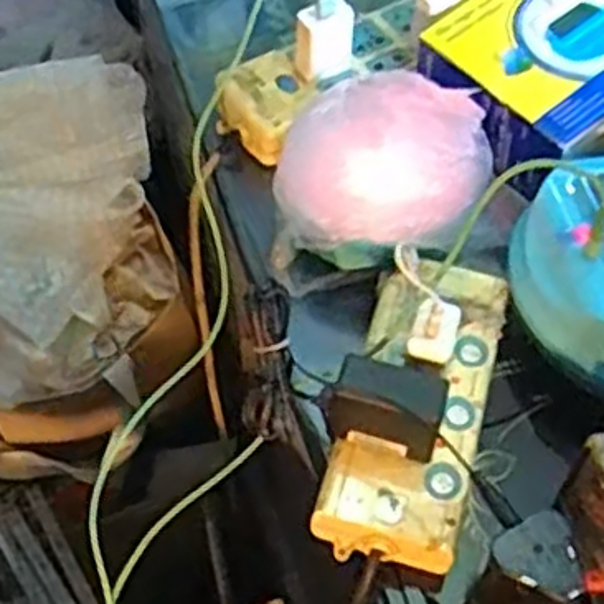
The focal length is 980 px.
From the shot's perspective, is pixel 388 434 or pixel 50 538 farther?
pixel 50 538

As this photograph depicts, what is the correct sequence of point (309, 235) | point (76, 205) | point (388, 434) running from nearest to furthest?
point (388, 434) < point (309, 235) < point (76, 205)

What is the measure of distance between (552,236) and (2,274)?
1.314 ft

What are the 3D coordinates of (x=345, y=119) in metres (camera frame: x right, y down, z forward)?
(0.027, -0.112, 0.596)

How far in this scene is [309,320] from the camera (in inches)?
25.05

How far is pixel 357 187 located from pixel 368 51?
0.566 ft

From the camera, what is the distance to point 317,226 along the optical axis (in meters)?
0.555

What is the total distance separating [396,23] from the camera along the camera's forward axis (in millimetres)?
726

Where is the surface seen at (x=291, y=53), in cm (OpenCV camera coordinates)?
(-0.8, -17.7, 69.0)

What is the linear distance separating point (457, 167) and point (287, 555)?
1.792 ft

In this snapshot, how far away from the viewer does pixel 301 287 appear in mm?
615

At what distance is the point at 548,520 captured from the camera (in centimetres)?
44.0

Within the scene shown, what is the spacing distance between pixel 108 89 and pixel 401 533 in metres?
0.404

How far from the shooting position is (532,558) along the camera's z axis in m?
0.430

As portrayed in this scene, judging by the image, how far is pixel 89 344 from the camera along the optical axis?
0.785 m

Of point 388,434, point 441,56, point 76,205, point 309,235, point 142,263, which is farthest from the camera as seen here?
point 142,263

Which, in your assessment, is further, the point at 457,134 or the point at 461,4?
the point at 461,4

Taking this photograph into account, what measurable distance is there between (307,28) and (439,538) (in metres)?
0.349

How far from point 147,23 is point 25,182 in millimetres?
506

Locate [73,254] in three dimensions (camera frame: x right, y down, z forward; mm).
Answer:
(-177, -36, 751)

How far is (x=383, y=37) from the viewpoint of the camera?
0.711m

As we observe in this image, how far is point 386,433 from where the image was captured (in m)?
0.498

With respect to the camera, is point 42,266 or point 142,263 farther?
point 142,263
